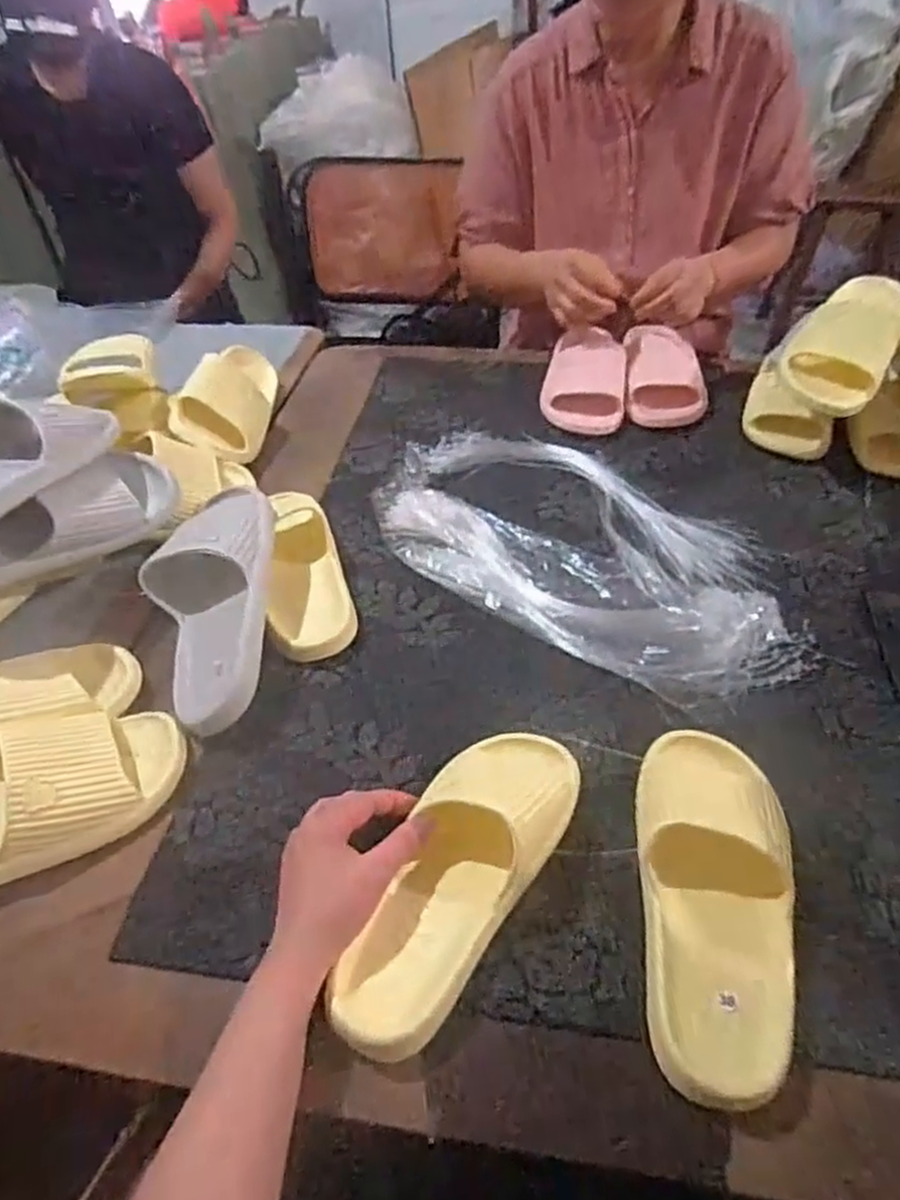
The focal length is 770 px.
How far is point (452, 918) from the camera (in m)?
0.492
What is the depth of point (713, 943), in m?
0.483
